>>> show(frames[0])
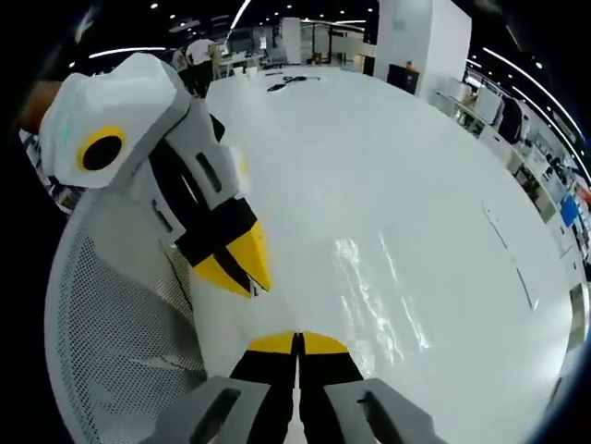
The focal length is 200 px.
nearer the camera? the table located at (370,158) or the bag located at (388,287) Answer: the bag
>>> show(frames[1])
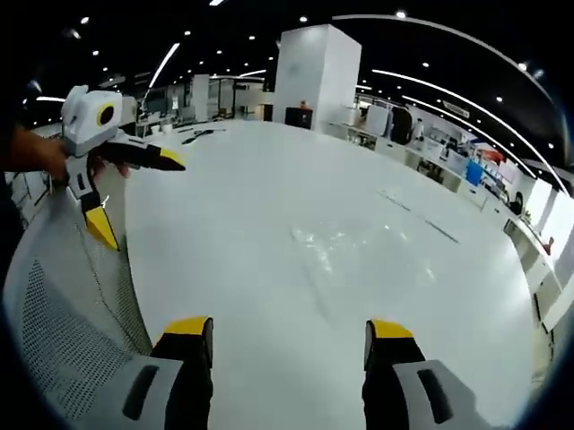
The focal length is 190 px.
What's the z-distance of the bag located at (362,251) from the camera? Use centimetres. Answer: 28.8 cm
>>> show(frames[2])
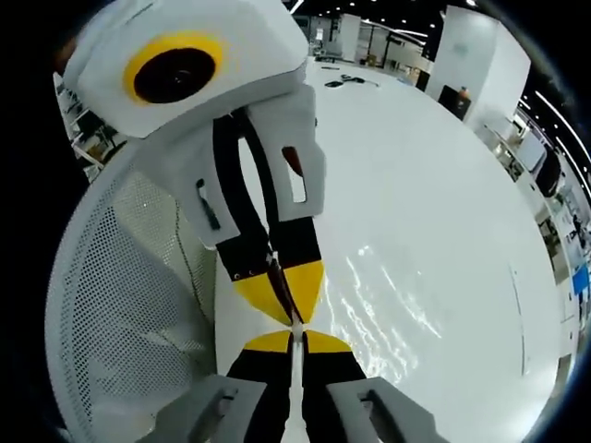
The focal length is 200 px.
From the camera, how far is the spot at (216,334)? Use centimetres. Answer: 18.0 cm
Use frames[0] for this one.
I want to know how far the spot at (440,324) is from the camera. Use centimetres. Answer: 18.1 cm
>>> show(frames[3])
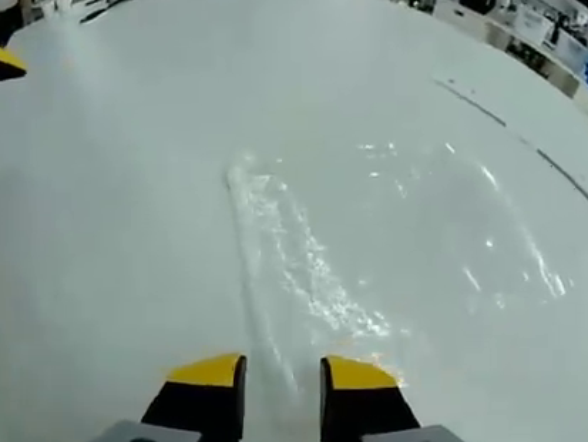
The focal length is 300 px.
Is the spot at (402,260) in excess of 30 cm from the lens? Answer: no
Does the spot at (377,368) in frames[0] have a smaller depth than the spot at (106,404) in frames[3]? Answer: no
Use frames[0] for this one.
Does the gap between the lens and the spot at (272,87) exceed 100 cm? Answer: no
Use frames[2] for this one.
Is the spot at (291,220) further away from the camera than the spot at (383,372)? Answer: no
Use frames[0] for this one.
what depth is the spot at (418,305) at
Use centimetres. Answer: 19.7 cm
